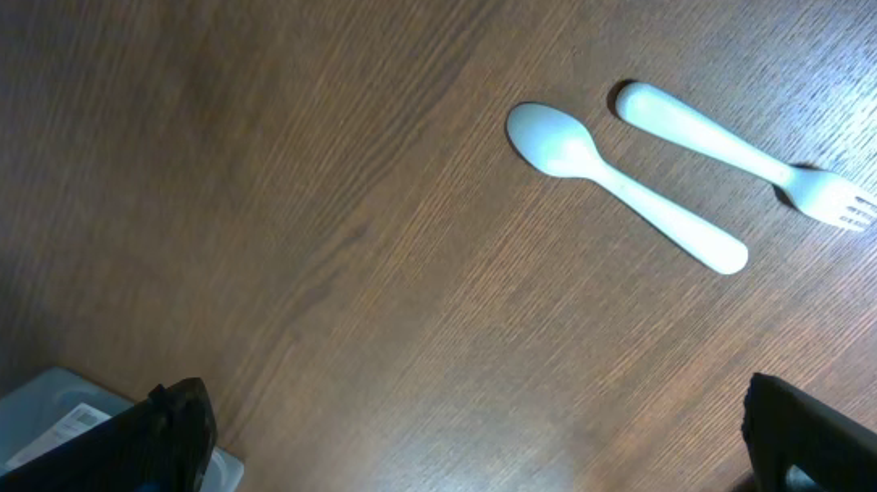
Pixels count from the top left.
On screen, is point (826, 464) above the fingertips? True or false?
false
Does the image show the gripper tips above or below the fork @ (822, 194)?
below
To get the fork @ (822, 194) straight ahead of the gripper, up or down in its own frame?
down
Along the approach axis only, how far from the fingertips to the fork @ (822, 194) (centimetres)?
~18.6 cm
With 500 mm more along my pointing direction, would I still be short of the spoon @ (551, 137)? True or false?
false
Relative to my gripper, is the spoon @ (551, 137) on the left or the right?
right
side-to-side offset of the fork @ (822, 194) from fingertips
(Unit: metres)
0.189 m to the right
